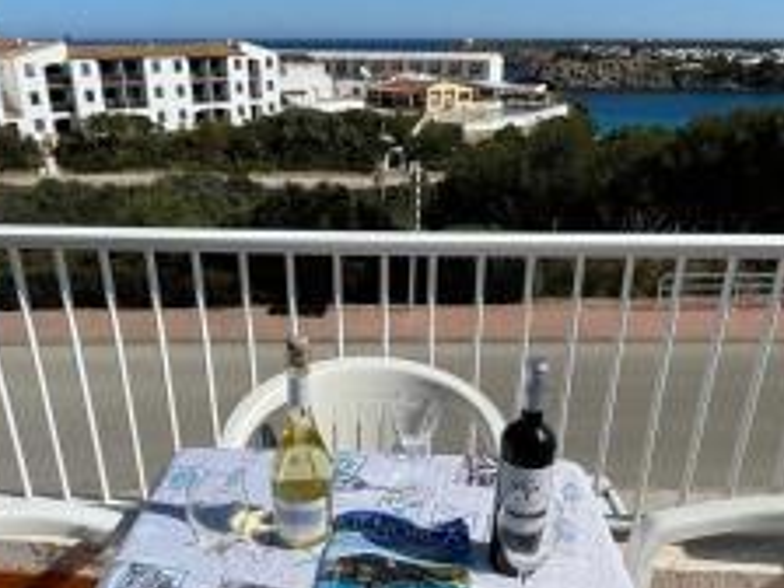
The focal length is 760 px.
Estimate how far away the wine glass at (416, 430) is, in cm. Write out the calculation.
Endpoints: (418, 397), (417, 456)
True size: about 13.3 cm
Apparent size = sqrt((418 - 417)^2 + (456 - 397)^2) = 59 px
Depth = focal length * true size / apparent size = 760 * 13.3 / 59 = 171.3 cm
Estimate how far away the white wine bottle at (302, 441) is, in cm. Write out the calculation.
Endpoints: (300, 337), (300, 547)
True size: about 33.6 cm
Apparent size = 547 - 337 = 210 px
Depth = focal length * true size / apparent size = 760 * 33.6 / 210 = 121.6 cm
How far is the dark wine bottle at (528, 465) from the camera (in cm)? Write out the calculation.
Endpoints: (539, 358), (513, 575)
True size: about 31.2 cm
Apparent size = sqrt((539 - 513)^2 + (575 - 358)^2) = 219 px
Depth = focal length * true size / apparent size = 760 * 31.2 / 219 = 108.3 cm
